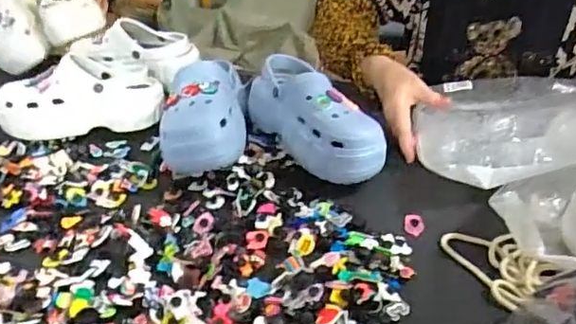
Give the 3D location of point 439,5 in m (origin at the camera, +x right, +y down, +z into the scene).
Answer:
(0.274, -0.284, 1.000)

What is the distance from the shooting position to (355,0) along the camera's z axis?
0.960 meters

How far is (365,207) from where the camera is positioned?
0.696m

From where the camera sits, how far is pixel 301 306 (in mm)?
553

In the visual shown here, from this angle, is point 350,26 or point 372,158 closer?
point 372,158

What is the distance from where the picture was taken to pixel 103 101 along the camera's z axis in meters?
0.845

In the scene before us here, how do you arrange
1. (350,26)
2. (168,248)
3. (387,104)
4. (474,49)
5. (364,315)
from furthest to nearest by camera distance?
(474,49)
(350,26)
(387,104)
(168,248)
(364,315)

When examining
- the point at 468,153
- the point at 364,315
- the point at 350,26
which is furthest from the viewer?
the point at 350,26

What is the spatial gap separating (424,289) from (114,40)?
28.16 inches

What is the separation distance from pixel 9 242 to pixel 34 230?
0.031 metres

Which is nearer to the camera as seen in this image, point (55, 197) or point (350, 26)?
point (55, 197)

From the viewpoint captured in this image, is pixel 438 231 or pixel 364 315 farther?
pixel 438 231

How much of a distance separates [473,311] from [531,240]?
0.105 metres

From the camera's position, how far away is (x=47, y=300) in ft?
1.922

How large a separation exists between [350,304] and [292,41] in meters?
1.086

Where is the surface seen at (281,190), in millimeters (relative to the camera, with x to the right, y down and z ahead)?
(-8, 38, 722)

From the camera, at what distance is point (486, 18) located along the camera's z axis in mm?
967

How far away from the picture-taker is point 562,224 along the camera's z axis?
23.68 inches

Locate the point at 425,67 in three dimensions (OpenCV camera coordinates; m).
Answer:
(0.263, -0.180, 1.049)

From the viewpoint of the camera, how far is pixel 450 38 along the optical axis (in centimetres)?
100.9

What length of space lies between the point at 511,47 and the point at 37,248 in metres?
0.814

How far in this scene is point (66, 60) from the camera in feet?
2.853

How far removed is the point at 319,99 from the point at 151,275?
11.98 inches
